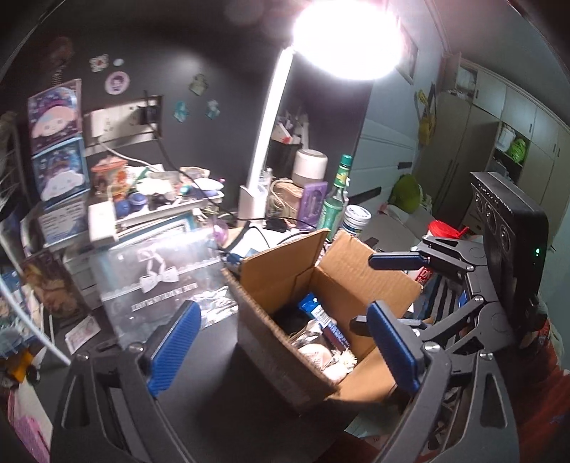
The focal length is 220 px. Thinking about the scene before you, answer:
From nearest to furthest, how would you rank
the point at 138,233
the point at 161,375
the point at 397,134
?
the point at 161,375, the point at 138,233, the point at 397,134

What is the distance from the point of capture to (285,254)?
0.260 meters

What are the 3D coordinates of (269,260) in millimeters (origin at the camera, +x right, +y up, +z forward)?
(-16, -22, 244)

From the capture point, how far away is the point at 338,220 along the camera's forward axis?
51.0 cm

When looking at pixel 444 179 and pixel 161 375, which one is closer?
pixel 161 375

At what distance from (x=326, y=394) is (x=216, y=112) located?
562mm

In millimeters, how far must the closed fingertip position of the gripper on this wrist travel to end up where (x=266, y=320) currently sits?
44

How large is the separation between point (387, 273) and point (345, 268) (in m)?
0.062

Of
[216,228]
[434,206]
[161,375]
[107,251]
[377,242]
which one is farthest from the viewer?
[434,206]

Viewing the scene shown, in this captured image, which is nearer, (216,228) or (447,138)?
(216,228)

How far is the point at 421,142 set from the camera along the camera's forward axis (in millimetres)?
1836

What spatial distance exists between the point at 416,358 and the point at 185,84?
54.8 centimetres

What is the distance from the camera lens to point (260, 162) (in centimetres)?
42.9

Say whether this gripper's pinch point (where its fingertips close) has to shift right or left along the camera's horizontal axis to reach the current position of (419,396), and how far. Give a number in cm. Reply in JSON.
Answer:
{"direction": "right", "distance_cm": 4.3}

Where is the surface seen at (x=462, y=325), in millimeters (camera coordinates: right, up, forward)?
(123, -58, 103)

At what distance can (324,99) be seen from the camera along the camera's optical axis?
0.523 m

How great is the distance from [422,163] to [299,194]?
7.624 ft

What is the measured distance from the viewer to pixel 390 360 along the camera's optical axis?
0.260ft

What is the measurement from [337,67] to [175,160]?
1.303 feet

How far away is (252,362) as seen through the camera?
0.294 metres

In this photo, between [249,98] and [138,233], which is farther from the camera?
[249,98]

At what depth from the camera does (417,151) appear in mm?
1806

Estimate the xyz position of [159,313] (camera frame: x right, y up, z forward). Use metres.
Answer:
(-0.197, -0.117, 0.294)

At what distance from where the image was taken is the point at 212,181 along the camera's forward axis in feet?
1.232

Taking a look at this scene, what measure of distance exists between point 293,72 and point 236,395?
0.756 meters

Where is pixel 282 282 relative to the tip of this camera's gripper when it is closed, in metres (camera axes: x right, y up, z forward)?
(-0.001, -0.024, 0.165)

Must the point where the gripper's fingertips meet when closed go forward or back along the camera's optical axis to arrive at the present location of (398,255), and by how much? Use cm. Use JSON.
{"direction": "forward", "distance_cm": 5.9}
